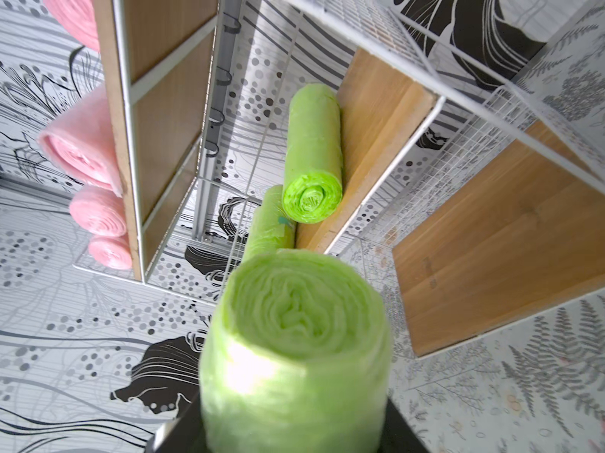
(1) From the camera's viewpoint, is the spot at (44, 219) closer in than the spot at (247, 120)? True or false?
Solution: false
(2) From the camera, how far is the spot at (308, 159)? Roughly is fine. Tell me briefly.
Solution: It's roughly 0.19 meters from the lens.
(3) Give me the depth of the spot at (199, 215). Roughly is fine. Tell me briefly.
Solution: It's roughly 0.68 meters from the lens.
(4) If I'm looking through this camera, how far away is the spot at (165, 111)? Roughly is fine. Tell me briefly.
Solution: Its depth is about 0.20 meters.
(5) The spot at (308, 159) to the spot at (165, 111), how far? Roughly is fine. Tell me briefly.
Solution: Best guess: 0.12 meters.
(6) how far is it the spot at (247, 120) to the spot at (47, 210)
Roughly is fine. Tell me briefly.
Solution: Roughly 0.63 meters.
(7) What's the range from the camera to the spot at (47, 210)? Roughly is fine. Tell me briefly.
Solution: Close to 0.66 meters.
